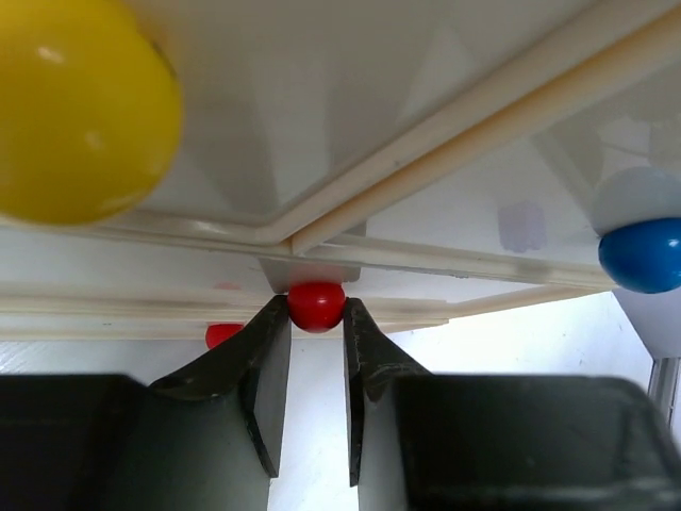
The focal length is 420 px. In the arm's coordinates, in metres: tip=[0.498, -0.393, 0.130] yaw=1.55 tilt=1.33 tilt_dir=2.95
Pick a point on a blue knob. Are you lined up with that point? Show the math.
Blue knob: pixel (640, 254)
Spot straight below the gripper: (317, 306)
Gap right in the image: about 0.026 m
Gap up in the image: about -0.005 m (measured in the arm's xy plane; from this camera angle, the point appears above the landing spot)
Image right, in the arm's axes = (cos(yaw), sin(yaw)) = (cos(1.55), sin(1.55)) = (0.021, 1.000)
Image up, in the arm's axes = (-sin(yaw), cos(yaw)) = (-1.000, 0.021)
Move = gap right * image right + gap up * image up = 0.026 * (0.021, 1.000) + (-0.005) * (-1.000, 0.021) = (0.006, 0.026) m
Target = tip + move = (0.498, -0.393) + (0.006, 0.026) = (0.504, -0.367) m
Length of the move = sqrt(0.006^2 + 0.026^2) = 0.027 m
Lined up (within 0.02 m)? 0.027 >= 0.02, so no
